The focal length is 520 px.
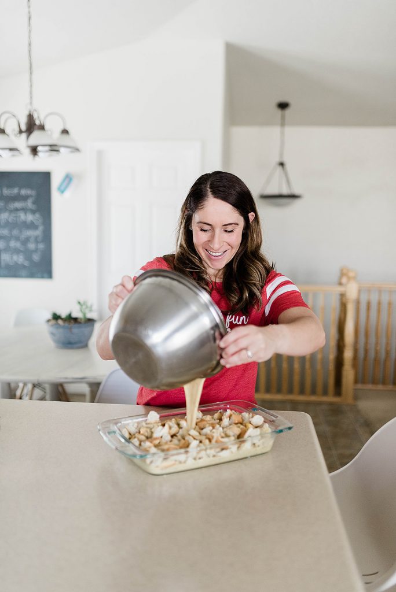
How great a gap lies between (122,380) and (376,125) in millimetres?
4243

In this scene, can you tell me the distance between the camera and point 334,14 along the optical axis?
3393 millimetres

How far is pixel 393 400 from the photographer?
4199mm

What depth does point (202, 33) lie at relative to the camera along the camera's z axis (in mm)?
3598

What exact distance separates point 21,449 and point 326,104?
4.42 metres

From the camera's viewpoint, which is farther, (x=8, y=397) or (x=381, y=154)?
(x=381, y=154)

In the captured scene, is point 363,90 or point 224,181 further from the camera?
point 363,90

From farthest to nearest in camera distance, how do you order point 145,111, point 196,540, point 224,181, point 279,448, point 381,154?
point 381,154 → point 145,111 → point 224,181 → point 279,448 → point 196,540

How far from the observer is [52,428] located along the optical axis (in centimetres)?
117

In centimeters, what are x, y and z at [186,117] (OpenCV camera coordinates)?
(-8, -128, 372)

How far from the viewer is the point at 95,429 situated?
1.16 m

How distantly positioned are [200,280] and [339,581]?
0.92 meters

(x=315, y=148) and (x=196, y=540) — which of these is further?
(x=315, y=148)

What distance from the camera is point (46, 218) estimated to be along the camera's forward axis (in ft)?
13.3

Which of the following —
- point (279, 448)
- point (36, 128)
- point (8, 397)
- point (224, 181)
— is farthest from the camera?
point (36, 128)

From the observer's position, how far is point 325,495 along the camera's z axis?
0.88 m

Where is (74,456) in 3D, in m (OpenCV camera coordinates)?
(-0.24, 0.32, 1.02)

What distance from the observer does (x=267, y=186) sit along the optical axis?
17.5 feet

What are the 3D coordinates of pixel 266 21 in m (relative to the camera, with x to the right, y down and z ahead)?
(0.46, -1.84, 3.49)

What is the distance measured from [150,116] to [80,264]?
1.23 metres

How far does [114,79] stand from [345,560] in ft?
12.2

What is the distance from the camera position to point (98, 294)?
13.1 feet

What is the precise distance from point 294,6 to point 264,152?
198cm
